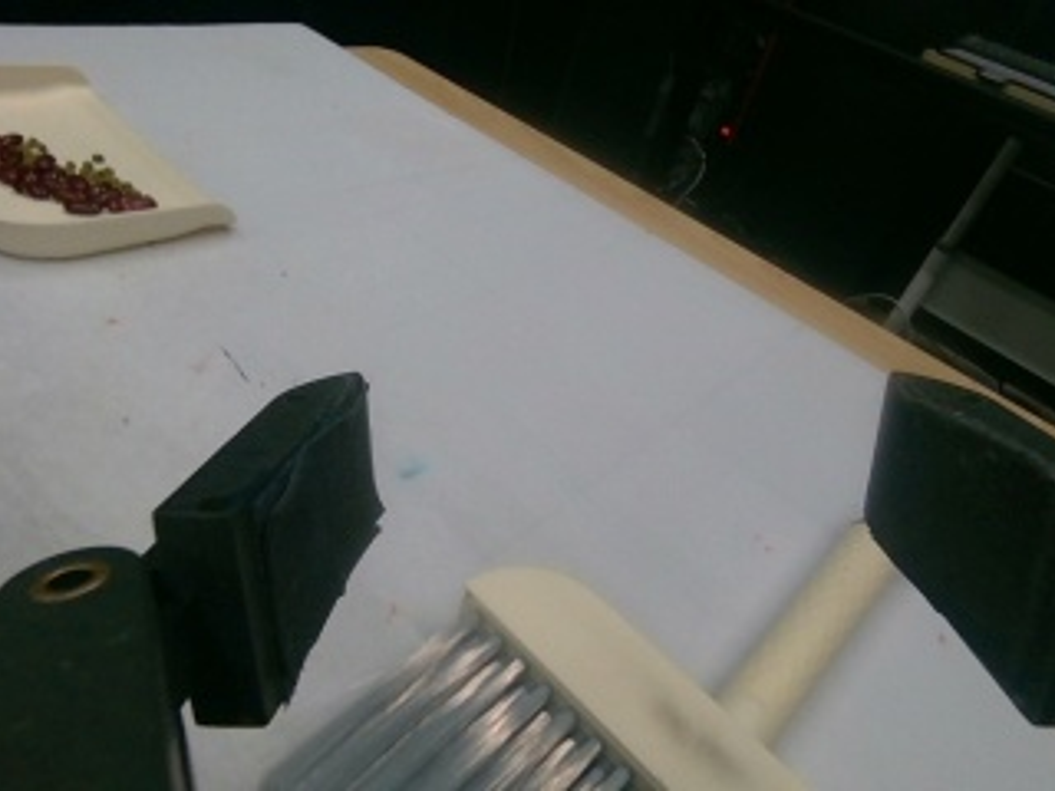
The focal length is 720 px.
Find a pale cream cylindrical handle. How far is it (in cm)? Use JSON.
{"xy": [769, 687], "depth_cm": 21.3}
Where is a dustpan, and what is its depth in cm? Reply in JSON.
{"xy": [34, 103], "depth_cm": 40.7}
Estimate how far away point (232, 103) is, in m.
0.47
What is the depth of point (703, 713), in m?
0.19
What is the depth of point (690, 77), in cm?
184.7
